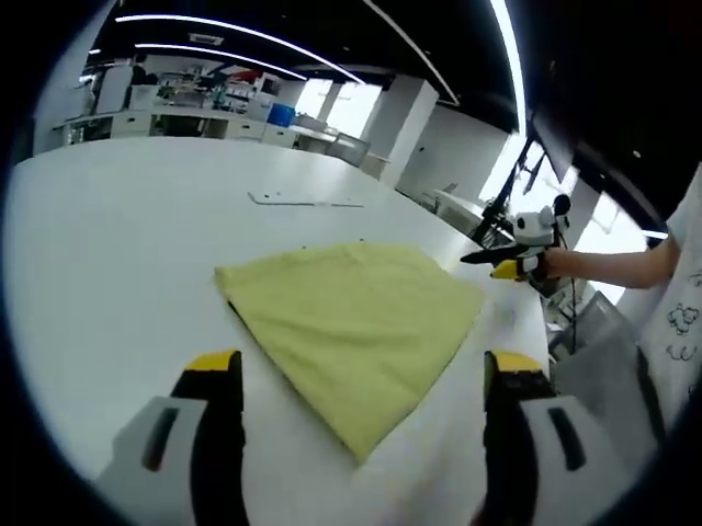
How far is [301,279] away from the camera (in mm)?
248

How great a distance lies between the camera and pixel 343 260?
318 millimetres

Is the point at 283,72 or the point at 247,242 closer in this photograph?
the point at 247,242

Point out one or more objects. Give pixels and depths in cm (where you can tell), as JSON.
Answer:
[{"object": "white table", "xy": [110, 241]}, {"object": "yellow-green garment", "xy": [351, 317], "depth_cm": 23.4}]

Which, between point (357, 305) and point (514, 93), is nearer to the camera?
point (357, 305)

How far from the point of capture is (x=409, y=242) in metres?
0.506

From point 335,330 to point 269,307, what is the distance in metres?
0.065

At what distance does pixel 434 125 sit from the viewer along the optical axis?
4.563 m

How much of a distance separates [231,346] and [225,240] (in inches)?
6.00

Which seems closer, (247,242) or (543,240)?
(247,242)

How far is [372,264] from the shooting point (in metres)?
0.343

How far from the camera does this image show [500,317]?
38.3 cm

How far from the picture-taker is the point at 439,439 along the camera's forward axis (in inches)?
5.53

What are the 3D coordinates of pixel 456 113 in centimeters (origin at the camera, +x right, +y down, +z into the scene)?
(219.7, -327.4, 424.1)

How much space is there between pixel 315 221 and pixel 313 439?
344 millimetres

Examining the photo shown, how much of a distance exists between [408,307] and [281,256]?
0.172m

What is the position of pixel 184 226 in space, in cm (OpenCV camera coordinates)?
(-23.0, -3.9, 23.6)

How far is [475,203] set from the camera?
440.7 centimetres
